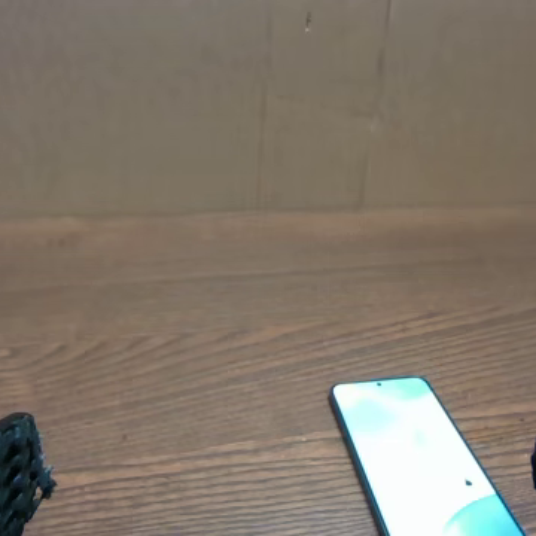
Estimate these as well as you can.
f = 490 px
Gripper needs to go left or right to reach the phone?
right
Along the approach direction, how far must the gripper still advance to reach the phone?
roughly 122 millimeters
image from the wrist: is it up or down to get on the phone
down
